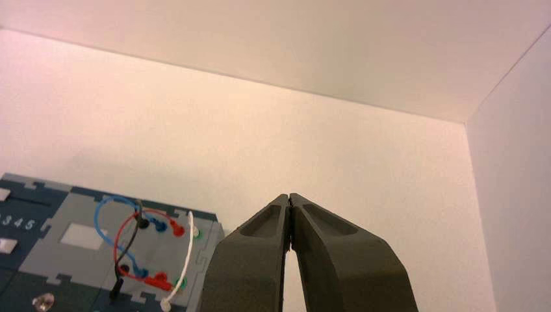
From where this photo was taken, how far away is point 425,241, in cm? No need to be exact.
43 cm
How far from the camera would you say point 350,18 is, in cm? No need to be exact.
46 cm
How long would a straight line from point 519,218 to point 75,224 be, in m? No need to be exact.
0.60 m
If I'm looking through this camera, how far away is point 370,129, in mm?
548 mm
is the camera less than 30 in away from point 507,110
yes
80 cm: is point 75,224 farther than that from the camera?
no
